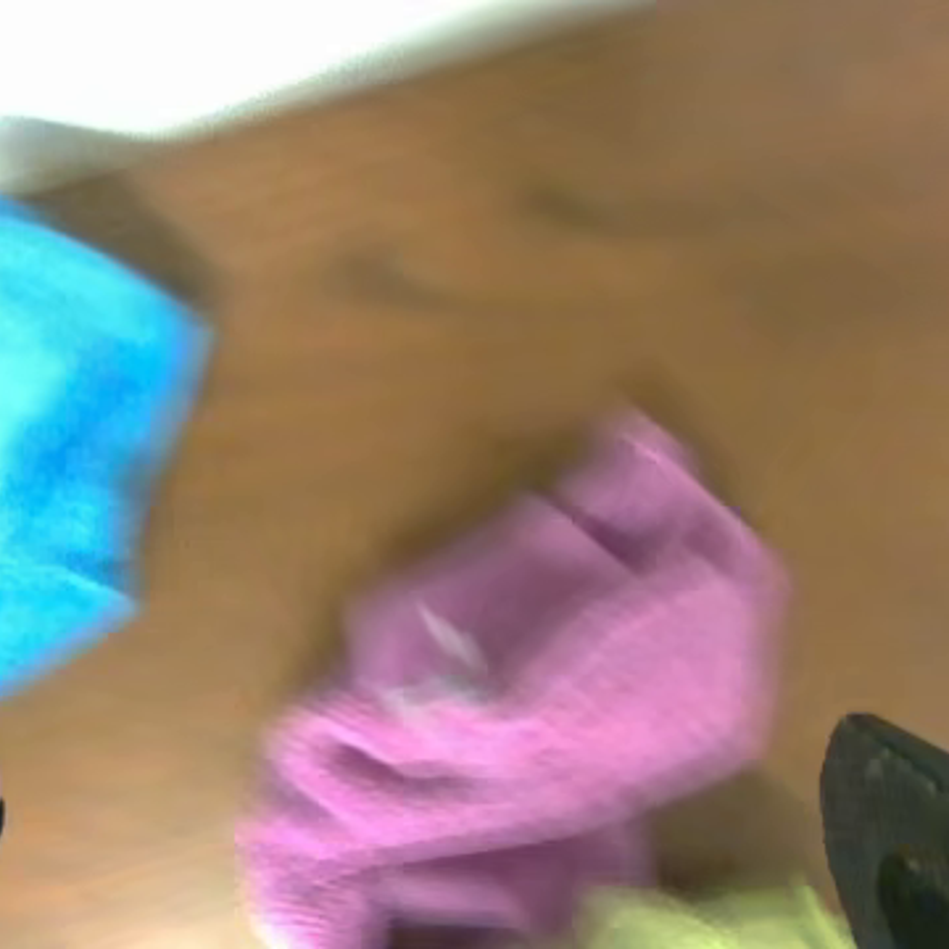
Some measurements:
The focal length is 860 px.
Prompt: left or right to line up w/ the purple cloth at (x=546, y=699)?
Response: Right, judging by the image.

Prompt: what depth is the purple cloth at
Response: It's roughly 0.241 metres from the lens.

